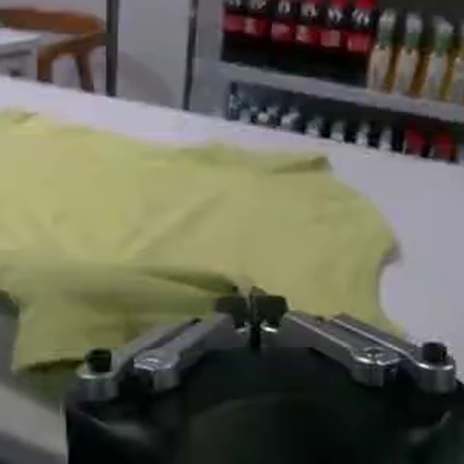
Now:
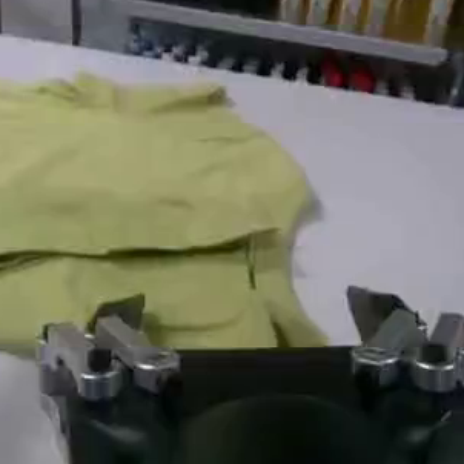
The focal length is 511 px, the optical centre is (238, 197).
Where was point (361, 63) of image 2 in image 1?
[443, 128]
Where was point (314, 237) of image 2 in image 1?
[394, 273]
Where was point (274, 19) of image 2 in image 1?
[362, 86]
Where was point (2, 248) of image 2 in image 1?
[184, 263]
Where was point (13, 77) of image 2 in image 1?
[163, 141]
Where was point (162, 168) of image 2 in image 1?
[281, 216]
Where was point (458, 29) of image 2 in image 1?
out of view
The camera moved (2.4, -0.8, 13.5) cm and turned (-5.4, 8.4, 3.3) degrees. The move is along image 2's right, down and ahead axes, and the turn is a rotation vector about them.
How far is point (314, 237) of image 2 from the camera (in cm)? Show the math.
In image 1: (394, 273)
Lens distortion: small
With the camera's turn undone = (394, 273) rotated by (5.4, -8.4, -3.3) degrees = (317, 216)
Shift in y = 216 - 237 = -21 px
Pixels from centre = 216 - 197 = 19 px
Depth = (focal length × move down - pixels from centre × move ahead) / shift = (511 × (-0.8) - 19 × 13.5) / (-21) = (-408.8 - 256.5) / (-21) = -665.3 / (-21) = 31.7 cm
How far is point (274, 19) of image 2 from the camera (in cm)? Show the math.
In image 1: (362, 86)
Lens distortion: small
With the camera's turn undone = (362, 86) rotated by (5.4, -8.4, -3.3) degrees = (279, 33)
Shift in y = 33 - 19 = 14 px
Pixels from centre = 33 - 197 = -164 px
Depth = (focal length × move down - pixels from centre × move ahead) / shift = (511 × (-0.8) - (-164) × 13.5) / 14 = (-408.8 - (-2214)) / 14 = 1805.2 / 14 = 128.9 cm
